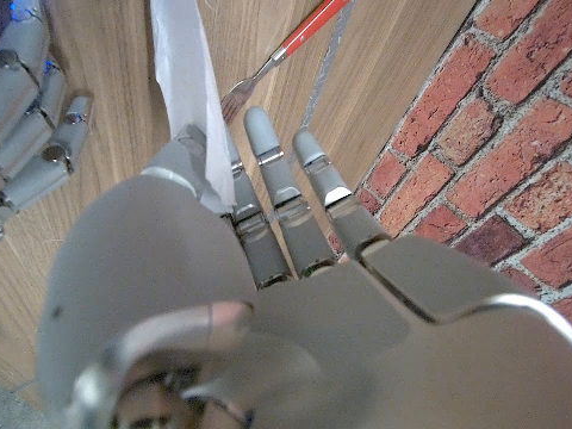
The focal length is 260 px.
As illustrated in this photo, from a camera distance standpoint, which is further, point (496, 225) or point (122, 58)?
point (496, 225)

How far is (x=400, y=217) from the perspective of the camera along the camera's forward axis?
0.606 m

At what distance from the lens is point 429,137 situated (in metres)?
0.532

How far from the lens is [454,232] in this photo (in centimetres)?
53.8

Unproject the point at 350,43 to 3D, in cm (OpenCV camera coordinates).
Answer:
(7.5, -19.0, 34.2)

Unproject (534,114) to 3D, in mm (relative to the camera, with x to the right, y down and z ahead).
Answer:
(340, -127, 433)

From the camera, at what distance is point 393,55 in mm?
410

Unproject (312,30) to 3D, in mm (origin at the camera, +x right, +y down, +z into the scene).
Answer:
(24, -170, 278)

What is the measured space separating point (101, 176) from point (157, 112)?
0.083 meters

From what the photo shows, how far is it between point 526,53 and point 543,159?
0.136 m

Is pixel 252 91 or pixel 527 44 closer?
pixel 252 91

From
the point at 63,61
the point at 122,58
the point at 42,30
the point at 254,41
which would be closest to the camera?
the point at 42,30

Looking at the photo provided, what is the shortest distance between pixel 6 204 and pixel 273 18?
25.4 cm

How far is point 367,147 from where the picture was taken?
55.1 cm

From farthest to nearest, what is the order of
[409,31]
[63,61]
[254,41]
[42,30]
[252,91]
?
1. [409,31]
2. [252,91]
3. [254,41]
4. [63,61]
5. [42,30]

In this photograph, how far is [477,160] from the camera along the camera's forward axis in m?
0.489

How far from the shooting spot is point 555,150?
0.427m

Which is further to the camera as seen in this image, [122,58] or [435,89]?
[435,89]

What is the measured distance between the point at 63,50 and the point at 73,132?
5.5 cm

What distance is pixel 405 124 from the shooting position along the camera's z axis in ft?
1.830

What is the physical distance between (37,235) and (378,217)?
0.614 metres

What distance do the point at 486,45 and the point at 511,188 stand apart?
201 mm

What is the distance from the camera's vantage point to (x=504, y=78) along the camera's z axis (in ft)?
1.458
